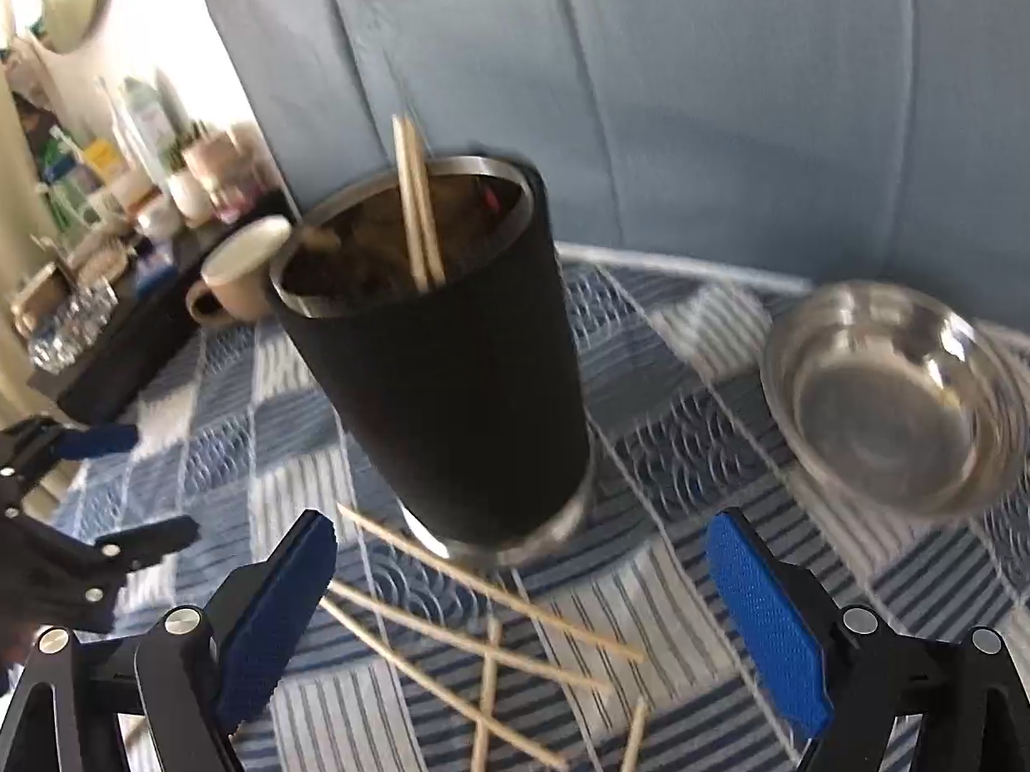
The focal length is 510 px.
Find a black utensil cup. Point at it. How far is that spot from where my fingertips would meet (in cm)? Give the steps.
Where the fingertips would meet: pixel (519, 518), depth: about 12.9 cm
Black utensil cup: pixel (458, 381), depth: about 16.2 cm
Ahead = object depth - fingertip depth = 16.2 - 12.9 = 3.3 cm
Right of the fingertips: about -1.9 cm
Down from the fingertips: about -3.5 cm
Straight-line distance = sqrt(ahead^2 + right^2 + down^2) = sqrt(3.3^2 + (-1.9)^2 + (-3.5)^2) = 5.2 cm
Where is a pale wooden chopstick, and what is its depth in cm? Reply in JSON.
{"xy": [407, 546], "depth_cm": 25.9}
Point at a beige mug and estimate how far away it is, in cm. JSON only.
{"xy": [240, 290], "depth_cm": 41.1}
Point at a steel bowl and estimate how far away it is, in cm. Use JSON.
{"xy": [901, 407], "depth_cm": 24.1}
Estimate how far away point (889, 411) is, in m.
0.242
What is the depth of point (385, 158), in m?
0.421
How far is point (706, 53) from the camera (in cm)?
23.8
